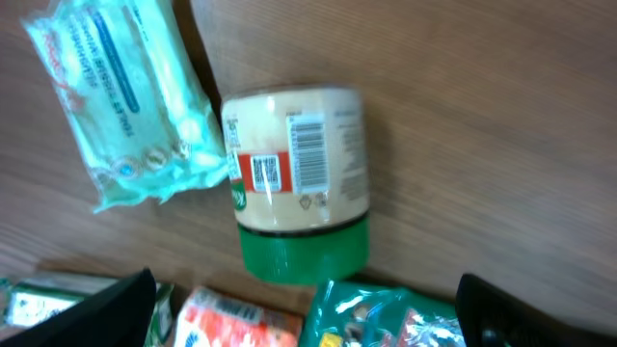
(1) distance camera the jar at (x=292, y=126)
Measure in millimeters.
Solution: 126 millimeters.
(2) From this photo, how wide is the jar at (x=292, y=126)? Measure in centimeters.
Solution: 6.2 centimeters.
